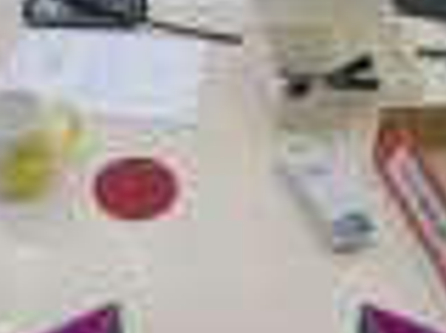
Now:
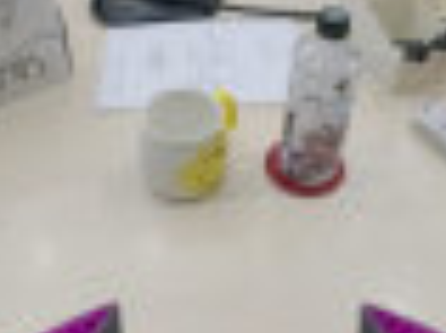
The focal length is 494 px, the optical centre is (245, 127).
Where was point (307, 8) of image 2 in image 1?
[229, 31]
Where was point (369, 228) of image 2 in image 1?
[170, 264]
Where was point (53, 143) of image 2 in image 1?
out of view
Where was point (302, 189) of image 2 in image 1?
[122, 209]
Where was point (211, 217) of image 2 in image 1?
[23, 217]
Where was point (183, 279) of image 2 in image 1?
out of view
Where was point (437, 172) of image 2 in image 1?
[285, 220]
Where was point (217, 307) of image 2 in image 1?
out of view
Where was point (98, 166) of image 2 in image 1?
out of view
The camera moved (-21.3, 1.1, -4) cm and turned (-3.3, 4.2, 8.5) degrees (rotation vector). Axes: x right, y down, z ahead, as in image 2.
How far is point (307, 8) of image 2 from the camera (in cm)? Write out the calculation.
In image 1: (229, 31)
Lens distortion: small
Without the rotation = (229, 31) rotated by (3.3, -4.2, -8.5) degrees = (176, 7)
Disparity in x = 176 − 307 = -131 px
Pixels from centre = 176 − 245 = -69 px
Depth = (focal length × move right − pixels from centre × move ahead) / disparity = (494 × (-21.3) − (-69) × (-4)) / (-131) = (-10522.2 − 276) / (-131) = -10798.2 / (-131) = 82.4 cm
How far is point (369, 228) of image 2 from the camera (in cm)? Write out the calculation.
In image 1: (170, 264)
Lens distortion: too large to triangulate
Estimated depth ≈ 49.0 cm
